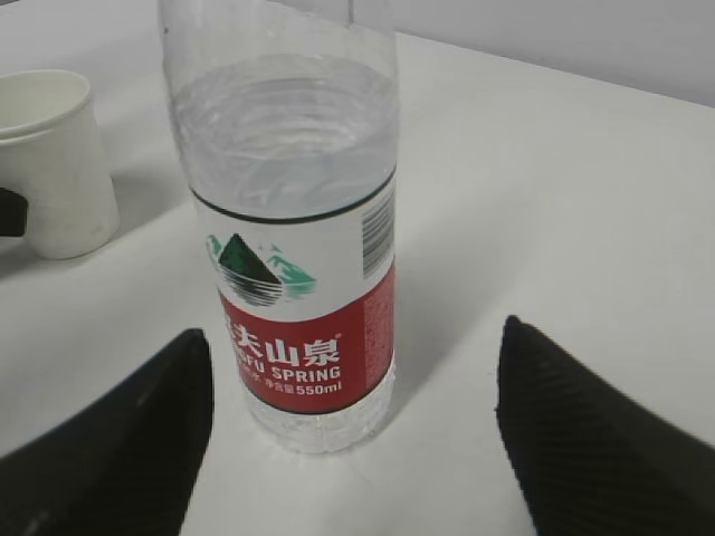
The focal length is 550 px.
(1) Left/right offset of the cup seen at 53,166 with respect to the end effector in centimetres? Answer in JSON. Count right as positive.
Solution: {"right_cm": -15.6}
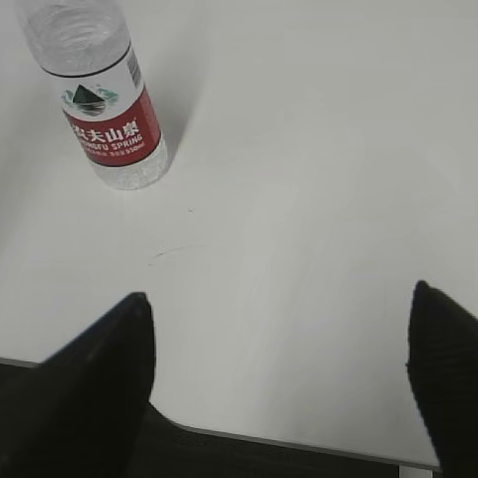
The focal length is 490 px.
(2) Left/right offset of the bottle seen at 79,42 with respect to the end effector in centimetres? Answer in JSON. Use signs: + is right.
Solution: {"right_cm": -12.2}
